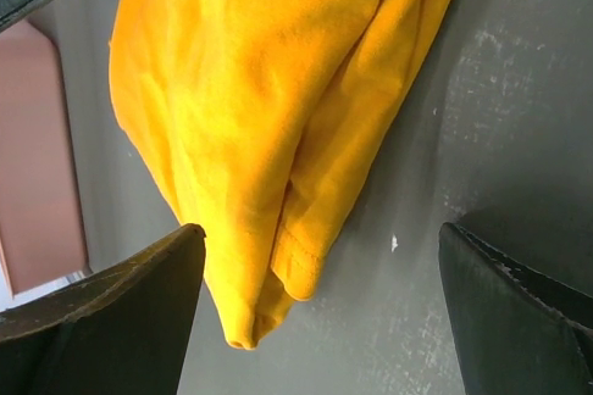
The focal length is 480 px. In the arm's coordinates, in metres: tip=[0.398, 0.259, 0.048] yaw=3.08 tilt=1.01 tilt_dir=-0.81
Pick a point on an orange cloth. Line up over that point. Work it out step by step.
Orange cloth: pixel (282, 5)
Going straight down, the gripper lands at: (324, 232)
Gap right in the image: about -0.008 m
Gap up in the image: about 0.068 m
Image right, in the arm's axes = (cos(yaw), sin(yaw)) = (cos(3.08), sin(3.08)) = (-0.998, 0.062)
Image up, in the arm's axes = (-sin(yaw), cos(yaw)) = (-0.062, -0.998)
Move = gap right * image right + gap up * image up = -0.008 * (-0.998, 0.062) + 0.068 * (-0.062, -0.998) = (0.004, -0.068) m
Target = tip + move = (0.398, 0.259) + (0.004, -0.068) = (0.402, 0.191) m
Distance to move = sqrt(0.004^2 + (-0.068)^2) = 0.068 m
Already lined up (within 0.02 m)? 0.068 >= 0.02, so no
